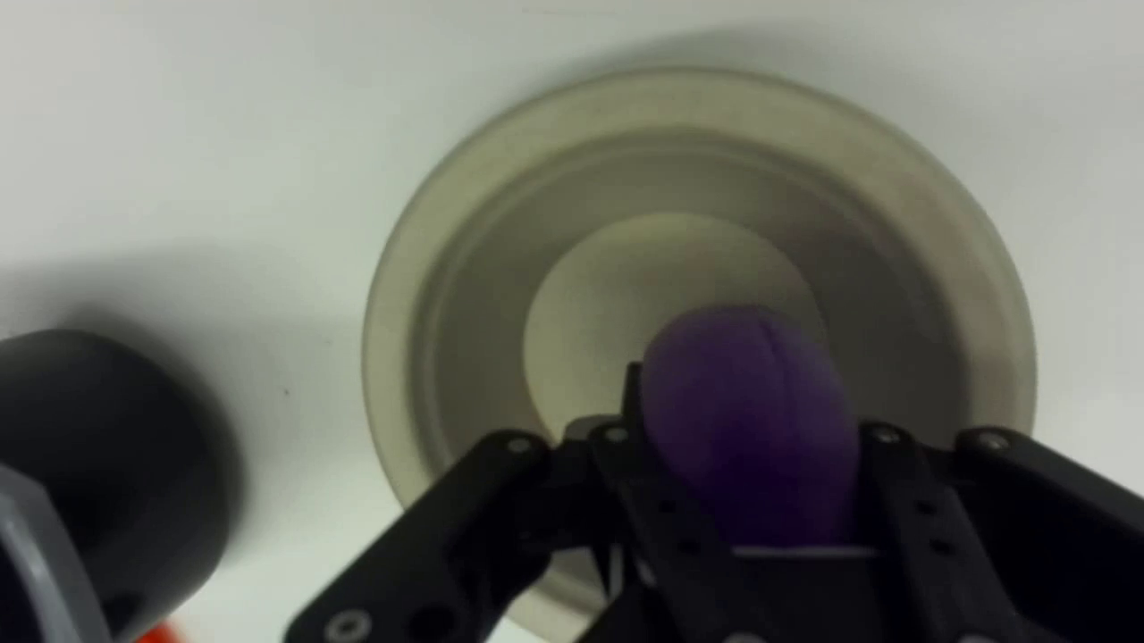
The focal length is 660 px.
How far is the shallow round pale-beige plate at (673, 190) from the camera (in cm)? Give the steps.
Physical span ≈ 14.0 cm
Edges: (368, 306), (995, 234)
Span in pixels = √((995 − 368)² + (306 − 234)²) = 631 px
Distance = focal length × physical span / span in pixels = 660 × 14.0 / 631 = 14.6 cm
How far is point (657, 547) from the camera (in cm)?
8.8
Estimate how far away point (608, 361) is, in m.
0.188
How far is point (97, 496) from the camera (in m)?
0.173
